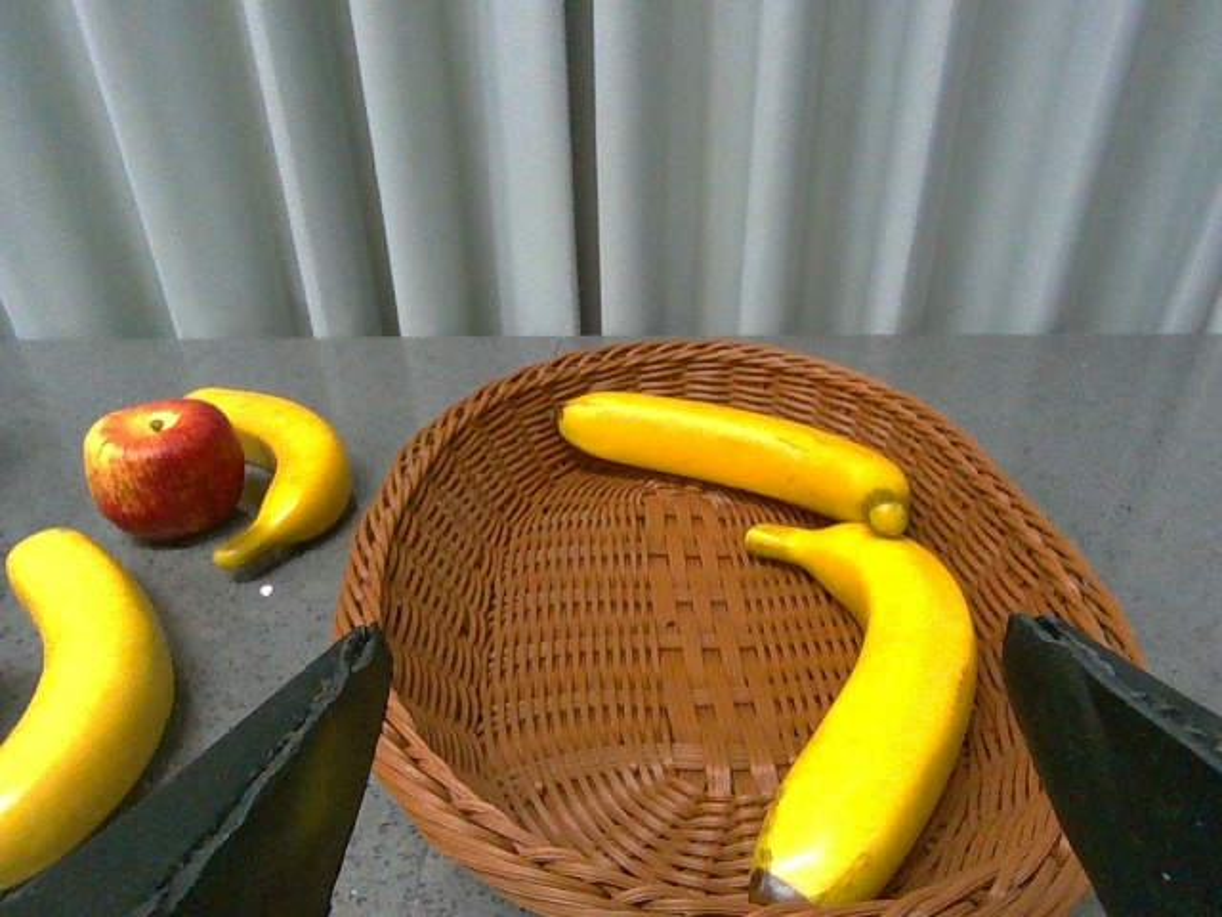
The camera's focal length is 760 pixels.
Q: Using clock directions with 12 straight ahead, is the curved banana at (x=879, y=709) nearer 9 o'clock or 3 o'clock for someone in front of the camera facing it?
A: 9 o'clock
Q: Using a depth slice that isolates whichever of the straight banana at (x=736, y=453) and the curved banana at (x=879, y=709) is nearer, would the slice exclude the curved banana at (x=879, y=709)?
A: no
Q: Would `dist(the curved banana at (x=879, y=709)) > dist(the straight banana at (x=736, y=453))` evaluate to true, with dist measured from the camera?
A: no
